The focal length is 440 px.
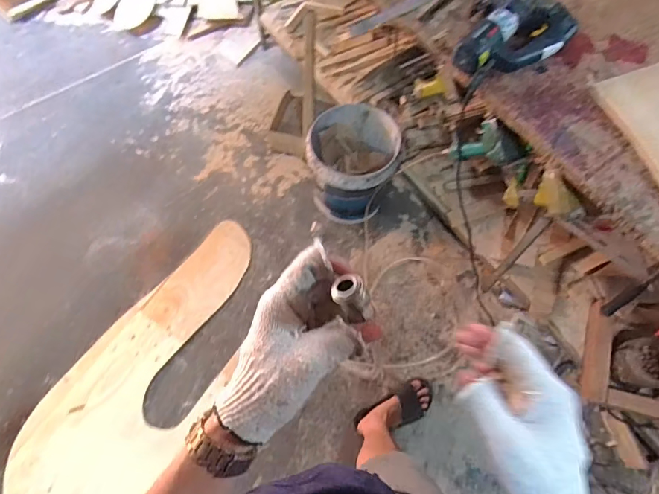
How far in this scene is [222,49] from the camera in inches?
69.63

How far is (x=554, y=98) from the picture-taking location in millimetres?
845

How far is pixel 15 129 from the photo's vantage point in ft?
5.172

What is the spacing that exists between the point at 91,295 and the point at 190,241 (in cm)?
36.0

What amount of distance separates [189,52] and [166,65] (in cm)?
10.8

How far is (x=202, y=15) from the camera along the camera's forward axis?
1.772 m

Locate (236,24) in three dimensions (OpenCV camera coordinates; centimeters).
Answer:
(-38.2, -91.1, 178.4)

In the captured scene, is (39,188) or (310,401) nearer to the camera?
(310,401)

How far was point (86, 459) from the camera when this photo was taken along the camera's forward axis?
122.9 centimetres

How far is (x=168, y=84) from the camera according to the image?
1706mm

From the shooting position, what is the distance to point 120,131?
162.1cm

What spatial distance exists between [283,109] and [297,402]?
1.491 meters

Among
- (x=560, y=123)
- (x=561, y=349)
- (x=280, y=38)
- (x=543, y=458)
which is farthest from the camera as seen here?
(x=280, y=38)

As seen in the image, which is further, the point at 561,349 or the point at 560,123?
the point at 561,349

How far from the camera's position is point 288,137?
1.638 meters

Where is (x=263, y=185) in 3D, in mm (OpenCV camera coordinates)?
(-240, -221, 1576)

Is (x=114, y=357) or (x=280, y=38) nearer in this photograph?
(x=114, y=357)

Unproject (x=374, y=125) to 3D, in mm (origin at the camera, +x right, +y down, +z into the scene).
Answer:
(143, -386, 1392)

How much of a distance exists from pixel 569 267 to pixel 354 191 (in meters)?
0.653

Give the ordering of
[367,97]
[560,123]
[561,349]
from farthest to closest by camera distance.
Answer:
[367,97], [561,349], [560,123]

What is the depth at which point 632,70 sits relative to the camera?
2.822 ft

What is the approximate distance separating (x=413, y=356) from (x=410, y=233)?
428mm

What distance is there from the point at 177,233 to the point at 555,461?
1.391 m
